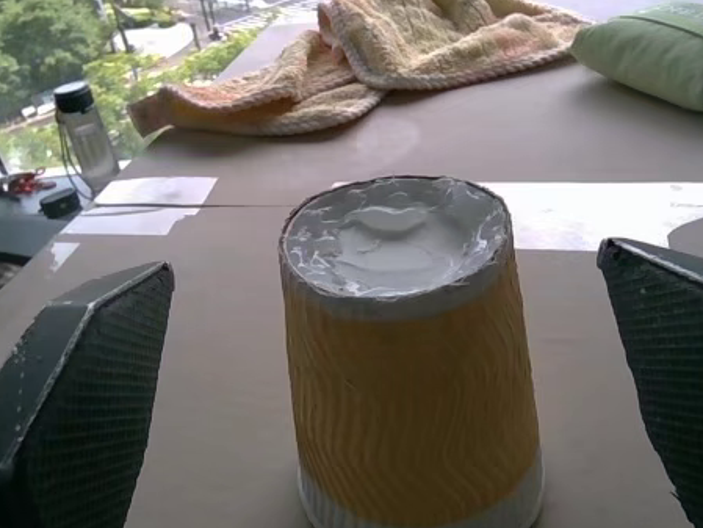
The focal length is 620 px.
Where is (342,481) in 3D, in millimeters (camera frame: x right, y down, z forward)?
(-2, 50, 144)

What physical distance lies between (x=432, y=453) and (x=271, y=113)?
1.033 feet

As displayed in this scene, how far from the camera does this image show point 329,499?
15.1 centimetres

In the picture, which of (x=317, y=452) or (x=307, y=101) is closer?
(x=317, y=452)

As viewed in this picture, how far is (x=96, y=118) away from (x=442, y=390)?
860 millimetres

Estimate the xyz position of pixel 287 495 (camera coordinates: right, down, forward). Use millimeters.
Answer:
(-18, 65, 175)

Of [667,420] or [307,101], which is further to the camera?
[307,101]

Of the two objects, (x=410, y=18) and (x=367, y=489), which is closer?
(x=367, y=489)

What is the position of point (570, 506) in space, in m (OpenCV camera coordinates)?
(0.056, 0.063, 0.163)

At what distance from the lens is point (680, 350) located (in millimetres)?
79

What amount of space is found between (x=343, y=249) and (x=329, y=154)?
9.95 inches

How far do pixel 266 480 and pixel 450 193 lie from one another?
3.86 inches

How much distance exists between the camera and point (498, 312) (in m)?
0.130

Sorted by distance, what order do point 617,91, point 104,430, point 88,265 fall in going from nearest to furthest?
point 104,430
point 88,265
point 617,91

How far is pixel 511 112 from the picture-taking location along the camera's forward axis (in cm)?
39.2

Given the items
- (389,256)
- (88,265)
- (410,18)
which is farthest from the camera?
(410,18)

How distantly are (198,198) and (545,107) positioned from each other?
22.2 cm

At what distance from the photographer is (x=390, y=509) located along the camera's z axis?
0.466 ft

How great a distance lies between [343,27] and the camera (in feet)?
1.604

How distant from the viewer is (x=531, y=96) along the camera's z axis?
0.410 metres

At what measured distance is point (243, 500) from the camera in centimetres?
17.5

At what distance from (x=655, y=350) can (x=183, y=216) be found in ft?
0.934

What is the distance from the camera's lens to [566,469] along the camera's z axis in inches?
6.76
